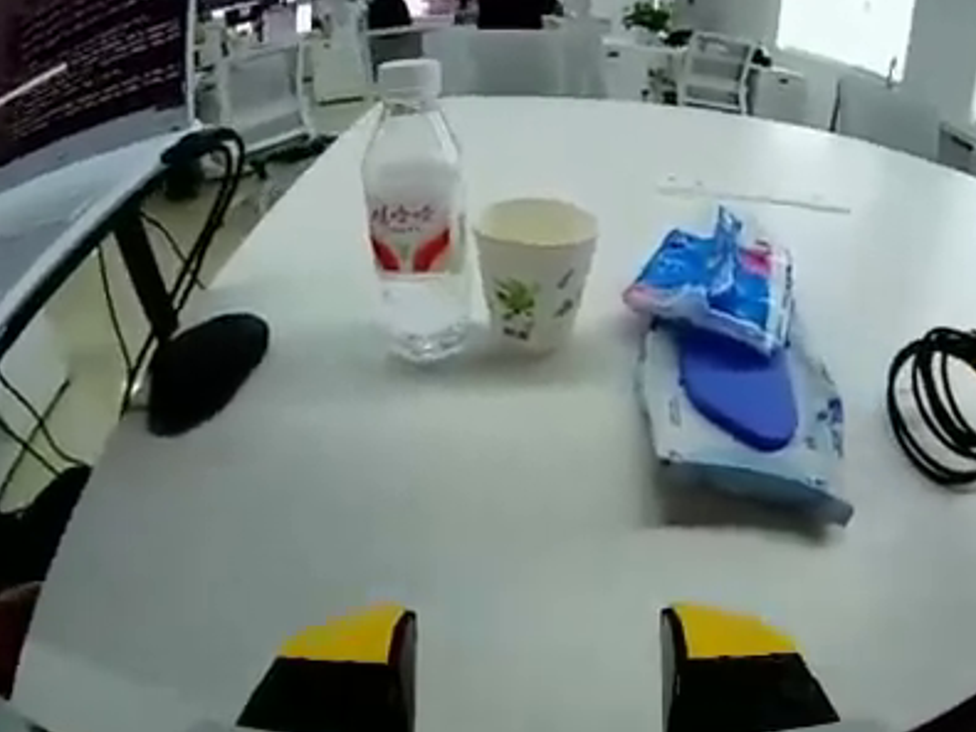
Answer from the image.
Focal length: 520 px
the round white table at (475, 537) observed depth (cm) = 23
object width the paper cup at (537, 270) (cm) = 6
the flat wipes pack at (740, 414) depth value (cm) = 28
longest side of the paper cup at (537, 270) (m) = 0.09
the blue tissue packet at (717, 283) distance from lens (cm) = 32
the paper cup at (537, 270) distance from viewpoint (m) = 0.28
